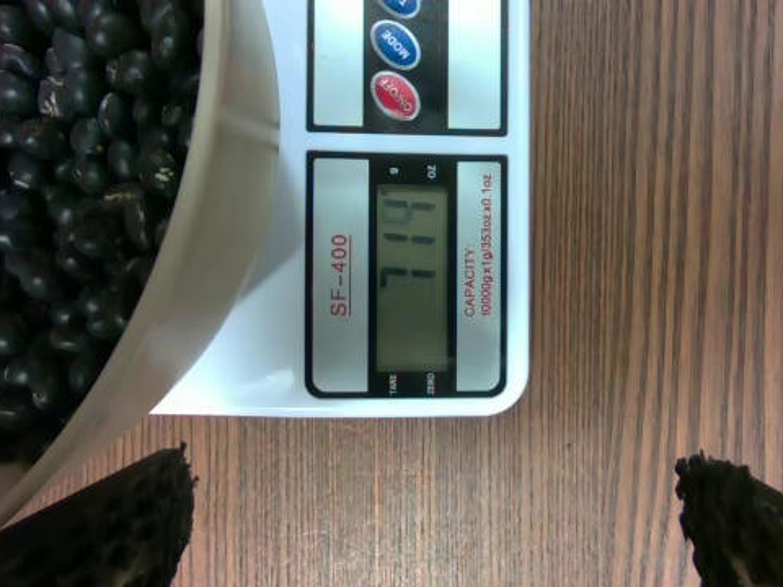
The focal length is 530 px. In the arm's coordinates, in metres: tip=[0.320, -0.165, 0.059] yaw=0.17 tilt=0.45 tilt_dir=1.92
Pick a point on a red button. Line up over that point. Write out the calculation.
Red button: pixel (395, 97)
Going straight down, the gripper lands at: (463, 412)
Offset right in the picture ~ -0.019 m
Offset up in the picture ~ 0.089 m
Picture right, in the arm's axes = (cos(yaw), sin(yaw)) = (cos(0.17), sin(0.17)) = (0.986, 0.169)
Picture up, in the arm's axes = (-sin(yaw), cos(yaw)) = (-0.169, 0.986)
Move = offset right * picture right + offset up * picture up = -0.019 * (0.986, 0.169) + 0.089 * (-0.169, 0.986) = (-0.034, 0.085) m
Goal = tip + move = (0.320, -0.165) + (-0.034, 0.085) = (0.286, -0.080) m
Distance to move = sqrt((-0.034)**2 + 0.085**2) = 0.092 m
Already lined up (within 0.02 m)? 0.092 >= 0.02, so no
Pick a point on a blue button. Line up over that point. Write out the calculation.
Blue button: pixel (395, 46)
Going straight down, the gripper lands at: (463, 412)
Offset right in the picture ~ -0.020 m
Offset up in the picture ~ 0.103 m
Picture right, in the arm's axes = (cos(yaw), sin(yaw)) = (cos(0.17), sin(0.17)) = (0.986, 0.169)
Picture up, in the arm's axes = (-sin(yaw), cos(yaw)) = (-0.169, 0.986)
Move = offset right * picture right + offset up * picture up = -0.020 * (0.986, 0.169) + 0.103 * (-0.169, 0.986) = (-0.037, 0.098) m
Goal = tip + move = (0.320, -0.165) + (-0.037, 0.098) = (0.283, -0.067) m
Distance to move = sqrt((-0.037)**2 + 0.098**2) = 0.105 m
Already lined up (within 0.02 m)? 0.105 >= 0.02, so no
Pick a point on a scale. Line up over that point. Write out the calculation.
Scale: pixel (374, 331)
Going straight down, the gripper lands at: (463, 412)
Offset right in the picture ~ -0.024 m
Offset up in the picture ~ 0.023 m
Picture right, in the arm's axes = (cos(yaw), sin(yaw)) = (cos(0.17), sin(0.17)) = (0.986, 0.169)
Picture up, in the arm's axes = (-sin(yaw), cos(yaw)) = (-0.169, 0.986)
Move = offset right * picture right + offset up * picture up = -0.024 * (0.986, 0.169) + 0.023 * (-0.169, 0.986) = (-0.028, 0.019) m
Goal = tip + move = (0.320, -0.165) + (-0.028, 0.019) = (0.292, -0.146) m
Distance to move = sqrt((-0.028)**2 + 0.019**2) = 0.034 m
Already lined up (within 0.02 m)? 0.034 >= 0.02, so no
